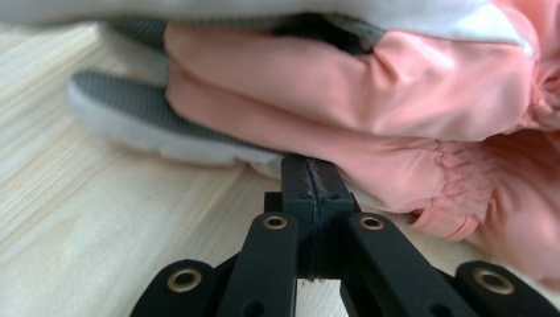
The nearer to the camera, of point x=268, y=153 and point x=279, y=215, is point x=279, y=215.
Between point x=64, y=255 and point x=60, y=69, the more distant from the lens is point x=60, y=69.
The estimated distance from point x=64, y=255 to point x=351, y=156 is 11.3cm.
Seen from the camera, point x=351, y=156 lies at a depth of 9.6cm.
